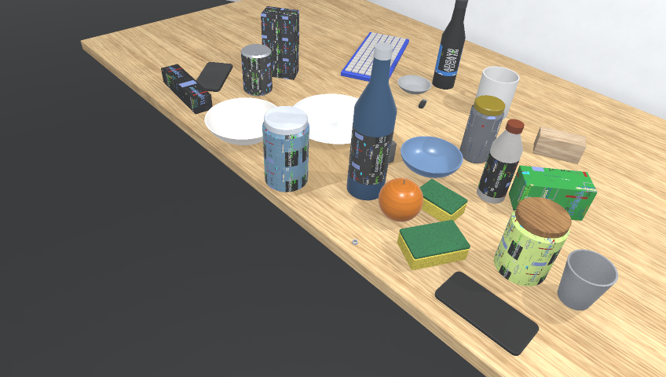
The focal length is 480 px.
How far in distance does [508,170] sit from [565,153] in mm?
255

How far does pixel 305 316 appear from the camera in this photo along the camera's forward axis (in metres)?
1.732

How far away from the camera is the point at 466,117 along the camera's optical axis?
120.2 cm

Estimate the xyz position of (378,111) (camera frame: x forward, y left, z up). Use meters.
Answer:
(0.818, -0.078, 0.130)

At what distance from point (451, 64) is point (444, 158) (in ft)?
1.112

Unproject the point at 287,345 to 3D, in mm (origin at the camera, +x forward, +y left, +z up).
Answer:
(1639, 157, -535)

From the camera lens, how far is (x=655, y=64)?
1211 millimetres

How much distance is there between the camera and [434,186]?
932 mm

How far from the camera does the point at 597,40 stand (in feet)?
4.214

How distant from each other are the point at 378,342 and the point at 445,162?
0.865 metres

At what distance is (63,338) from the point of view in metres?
1.613

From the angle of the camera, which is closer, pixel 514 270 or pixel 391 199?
pixel 514 270

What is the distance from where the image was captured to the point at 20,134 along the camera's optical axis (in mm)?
2462

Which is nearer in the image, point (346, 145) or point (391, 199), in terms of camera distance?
point (391, 199)

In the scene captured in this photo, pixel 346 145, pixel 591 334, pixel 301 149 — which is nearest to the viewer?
pixel 591 334

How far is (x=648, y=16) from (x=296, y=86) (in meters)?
0.888

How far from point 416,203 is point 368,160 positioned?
0.116 m

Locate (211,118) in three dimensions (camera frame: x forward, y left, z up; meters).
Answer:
(1.076, 0.272, 0.156)

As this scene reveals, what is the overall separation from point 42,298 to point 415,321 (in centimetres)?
134.2

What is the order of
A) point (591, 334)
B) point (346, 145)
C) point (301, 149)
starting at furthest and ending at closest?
point (346, 145) > point (301, 149) > point (591, 334)

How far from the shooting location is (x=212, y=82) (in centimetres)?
124.5

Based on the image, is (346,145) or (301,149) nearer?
(301,149)

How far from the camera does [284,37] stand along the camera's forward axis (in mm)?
1224
